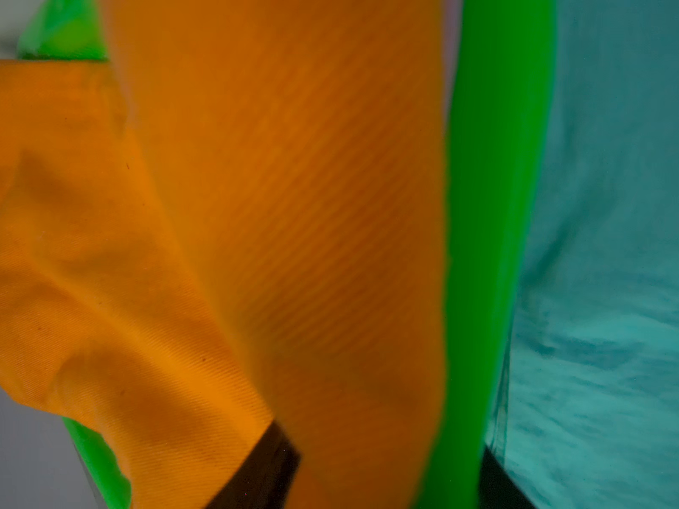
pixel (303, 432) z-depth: 3.0in
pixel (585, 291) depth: 3.6in
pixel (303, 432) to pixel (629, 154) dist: 4.7in
